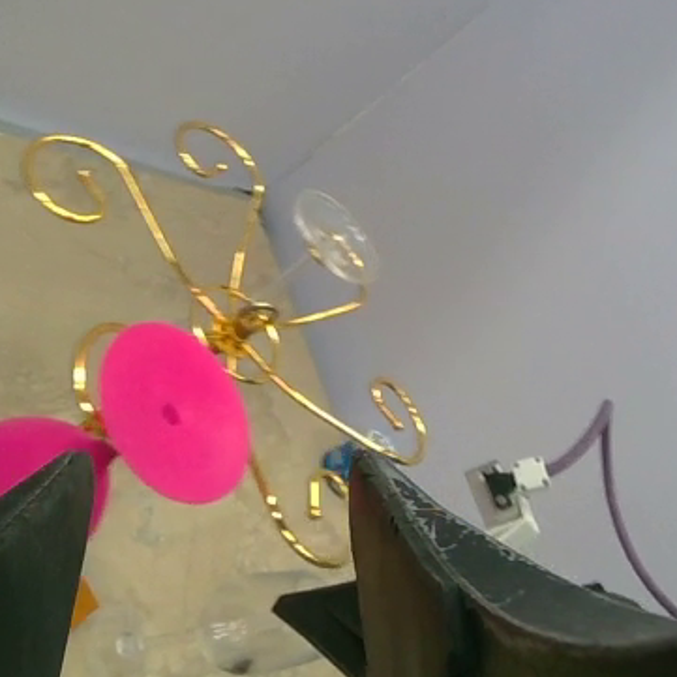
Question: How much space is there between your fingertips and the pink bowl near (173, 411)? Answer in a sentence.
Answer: Distance is 13.8 cm.

